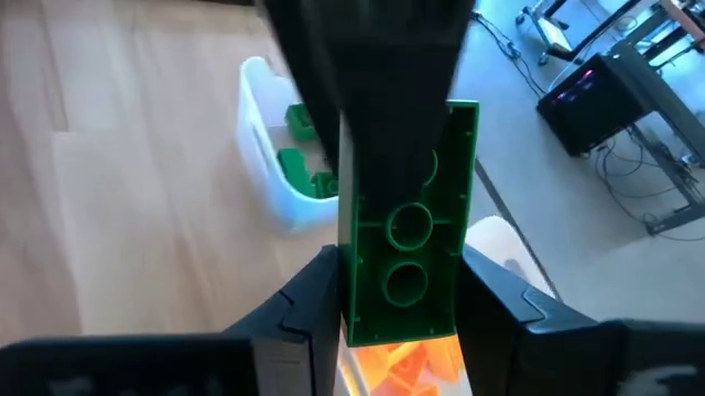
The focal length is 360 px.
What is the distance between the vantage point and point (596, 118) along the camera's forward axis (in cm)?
220.2

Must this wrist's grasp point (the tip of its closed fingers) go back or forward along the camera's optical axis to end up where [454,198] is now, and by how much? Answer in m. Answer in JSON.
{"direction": "back", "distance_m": 0.017}

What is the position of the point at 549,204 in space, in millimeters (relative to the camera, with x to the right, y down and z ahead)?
(1064, 31, 2005)

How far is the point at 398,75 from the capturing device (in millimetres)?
68

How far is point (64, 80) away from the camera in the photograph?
0.970 ft

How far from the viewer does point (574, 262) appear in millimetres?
1851

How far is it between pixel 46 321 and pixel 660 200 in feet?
10.039

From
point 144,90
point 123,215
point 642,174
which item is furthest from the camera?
point 642,174

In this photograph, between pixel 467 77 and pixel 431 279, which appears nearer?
pixel 431 279

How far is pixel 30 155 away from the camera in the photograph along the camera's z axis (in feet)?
0.846

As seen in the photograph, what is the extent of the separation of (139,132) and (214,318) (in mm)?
171

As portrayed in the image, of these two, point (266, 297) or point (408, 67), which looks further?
point (266, 297)

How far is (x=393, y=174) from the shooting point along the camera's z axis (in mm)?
80

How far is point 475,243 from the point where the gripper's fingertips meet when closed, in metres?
0.264

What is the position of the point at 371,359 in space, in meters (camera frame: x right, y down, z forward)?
(0.009, 0.117, 0.260)

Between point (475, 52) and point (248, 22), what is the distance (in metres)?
2.460

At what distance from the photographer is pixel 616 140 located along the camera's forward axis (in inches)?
97.48

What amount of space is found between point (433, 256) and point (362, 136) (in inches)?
1.66

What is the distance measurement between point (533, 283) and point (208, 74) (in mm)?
372

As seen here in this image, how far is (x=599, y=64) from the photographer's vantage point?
7.051ft

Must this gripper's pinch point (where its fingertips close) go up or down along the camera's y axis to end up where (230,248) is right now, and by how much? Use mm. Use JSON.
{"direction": "down", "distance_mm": 22}

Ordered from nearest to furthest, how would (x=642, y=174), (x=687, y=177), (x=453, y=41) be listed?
1. (x=453, y=41)
2. (x=687, y=177)
3. (x=642, y=174)

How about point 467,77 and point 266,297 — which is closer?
point 266,297

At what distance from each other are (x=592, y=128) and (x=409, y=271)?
2.619 m

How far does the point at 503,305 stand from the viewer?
0.222ft

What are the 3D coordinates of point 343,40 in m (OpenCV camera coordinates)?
(-0.003, -0.028, 0.063)

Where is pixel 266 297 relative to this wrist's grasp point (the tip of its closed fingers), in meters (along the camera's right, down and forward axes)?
(-0.085, 0.060, 0.174)
